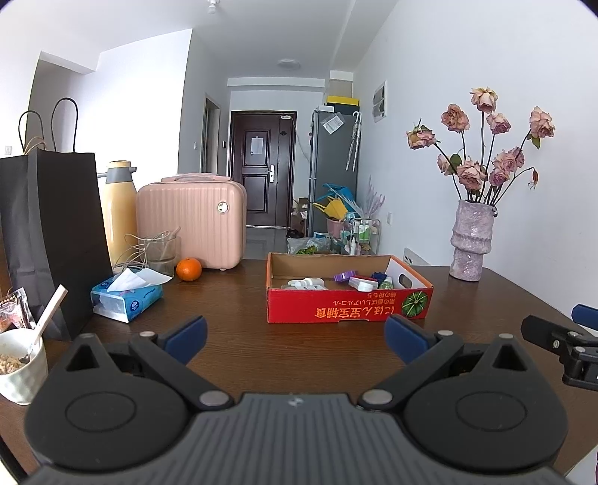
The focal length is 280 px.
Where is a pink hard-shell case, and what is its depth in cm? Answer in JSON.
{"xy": [191, 220], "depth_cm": 69.1}
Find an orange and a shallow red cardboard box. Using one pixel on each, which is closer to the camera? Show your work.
Orange: at (189, 269), depth: about 64.8 cm
Shallow red cardboard box: at (348, 304), depth: about 50.1 cm
Comparison: 50.1 < 64.8
Closer: shallow red cardboard box
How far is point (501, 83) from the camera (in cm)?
70.7
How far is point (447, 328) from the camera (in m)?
0.49
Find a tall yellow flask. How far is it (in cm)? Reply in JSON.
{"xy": [119, 209], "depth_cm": 68.2}
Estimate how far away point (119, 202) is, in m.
0.68
